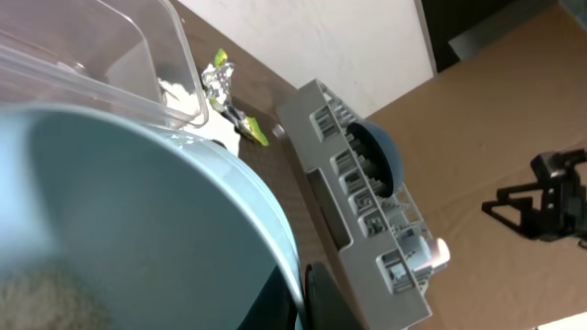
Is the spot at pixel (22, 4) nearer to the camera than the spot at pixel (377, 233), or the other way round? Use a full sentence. In the depth comparison of the spot at pixel (377, 233) and the spot at pixel (22, 4), the closer one is the spot at pixel (22, 4).
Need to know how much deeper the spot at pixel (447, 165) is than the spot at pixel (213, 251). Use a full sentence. How much farther the spot at pixel (447, 165) is than the spot at pixel (213, 251) from the camera: 36.4 inches.
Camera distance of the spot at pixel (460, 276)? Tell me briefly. The depth of the spot at pixel (460, 276) is 39.7 inches.
